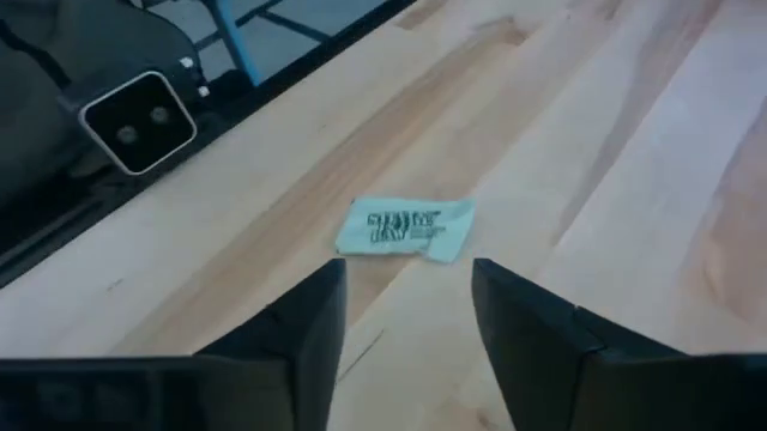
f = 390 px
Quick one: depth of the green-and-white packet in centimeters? 17.5 centimeters
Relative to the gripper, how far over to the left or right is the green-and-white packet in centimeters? 0.5 centimeters to the left
